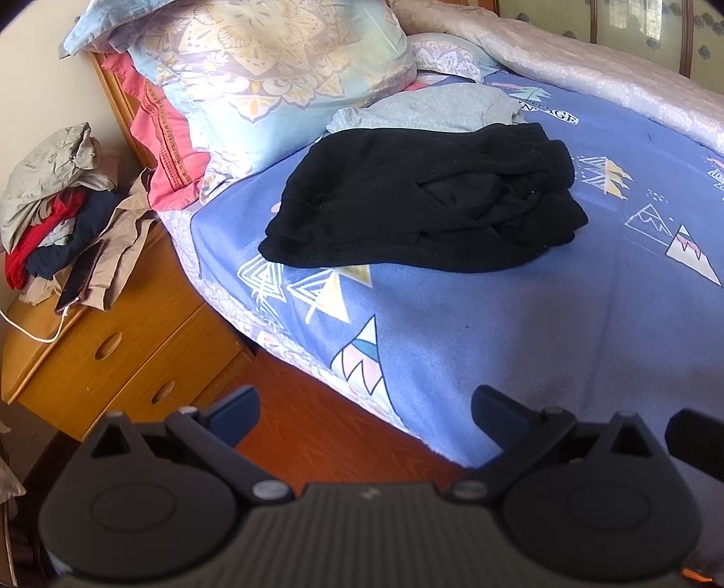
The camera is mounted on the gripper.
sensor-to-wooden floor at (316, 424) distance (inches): 27.6
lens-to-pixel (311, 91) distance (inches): 17.6
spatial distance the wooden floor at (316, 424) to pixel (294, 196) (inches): 21.7
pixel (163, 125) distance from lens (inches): 16.7
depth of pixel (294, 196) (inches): 11.1
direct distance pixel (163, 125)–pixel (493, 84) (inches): 29.7
